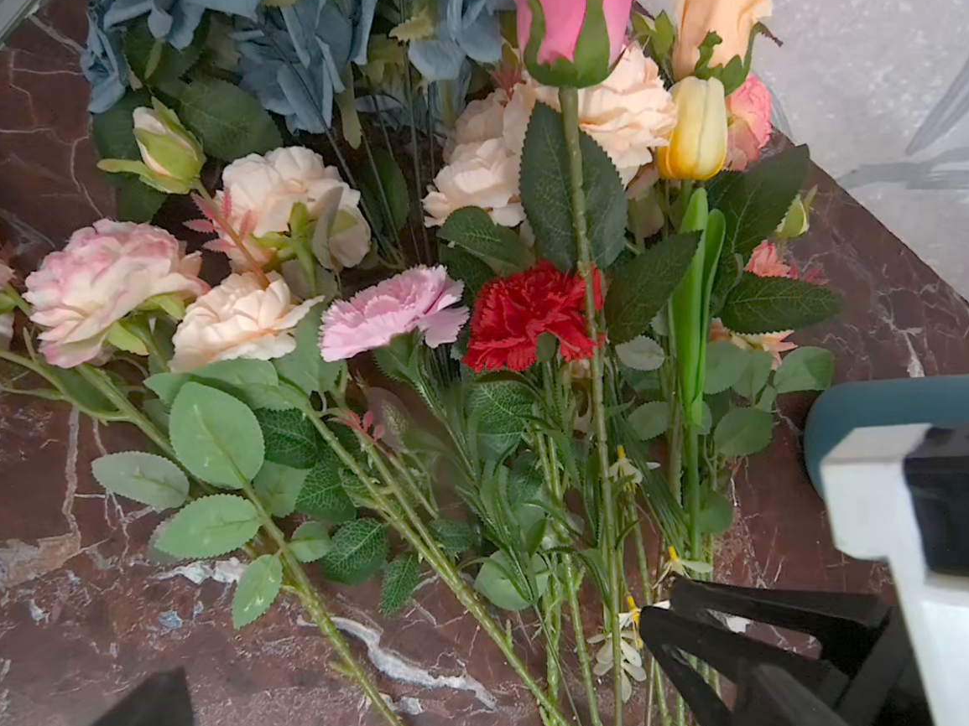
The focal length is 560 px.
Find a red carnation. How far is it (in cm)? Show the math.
Pixel: (531, 304)
Edges: (470, 327), (584, 307)
Span in pixels = sqrt((584 - 470)^2 + (327 - 307)^2) = 116 px
True span ≈ 5.1 cm
Distance = focal length * true span / span in pixels = 560 * 5.1 / 116 = 24.6 cm
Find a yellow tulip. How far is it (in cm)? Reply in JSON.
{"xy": [694, 154], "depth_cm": 26.5}
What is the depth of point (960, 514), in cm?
13.8
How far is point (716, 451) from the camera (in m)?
0.381
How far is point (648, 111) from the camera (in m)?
0.245
